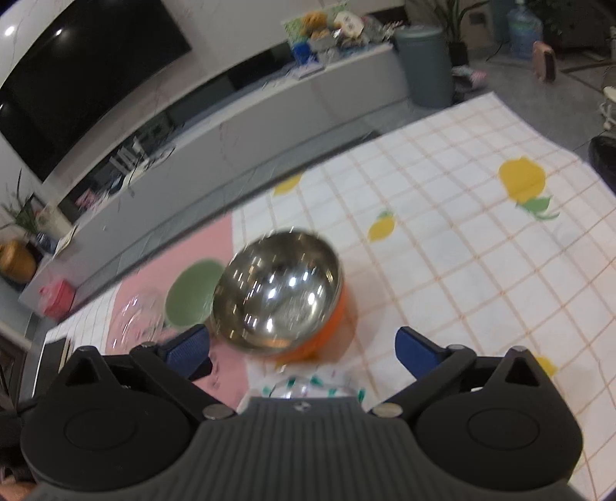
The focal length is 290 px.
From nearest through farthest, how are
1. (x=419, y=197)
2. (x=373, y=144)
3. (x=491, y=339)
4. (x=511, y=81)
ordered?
(x=491, y=339) < (x=419, y=197) < (x=373, y=144) < (x=511, y=81)

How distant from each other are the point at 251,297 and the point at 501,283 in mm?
253

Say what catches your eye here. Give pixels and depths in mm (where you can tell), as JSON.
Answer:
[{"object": "flowered white plate", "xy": [308, 385], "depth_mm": 247}, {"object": "green bowl", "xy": [193, 293], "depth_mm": 350}, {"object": "clear glass plate", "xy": [139, 316]}]

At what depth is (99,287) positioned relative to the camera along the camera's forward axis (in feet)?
4.679

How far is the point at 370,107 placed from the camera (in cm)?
131.6

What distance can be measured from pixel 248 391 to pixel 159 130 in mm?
1558

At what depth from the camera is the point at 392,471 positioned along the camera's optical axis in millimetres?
39

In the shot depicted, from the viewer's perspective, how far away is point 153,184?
1.314 m

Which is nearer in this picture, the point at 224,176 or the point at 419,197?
the point at 419,197

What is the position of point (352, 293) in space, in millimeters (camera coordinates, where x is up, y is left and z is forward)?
(-36, -51, 298)

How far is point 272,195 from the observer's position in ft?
1.514

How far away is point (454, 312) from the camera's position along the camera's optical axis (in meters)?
0.240

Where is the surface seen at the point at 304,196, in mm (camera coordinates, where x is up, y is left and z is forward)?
(95, -1, 429)

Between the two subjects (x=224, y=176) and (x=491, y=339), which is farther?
(x=224, y=176)

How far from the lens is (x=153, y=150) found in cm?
138.2

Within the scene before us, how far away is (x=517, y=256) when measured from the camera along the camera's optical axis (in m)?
0.239

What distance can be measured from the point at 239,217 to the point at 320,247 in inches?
9.67

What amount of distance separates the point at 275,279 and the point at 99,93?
60.01 inches
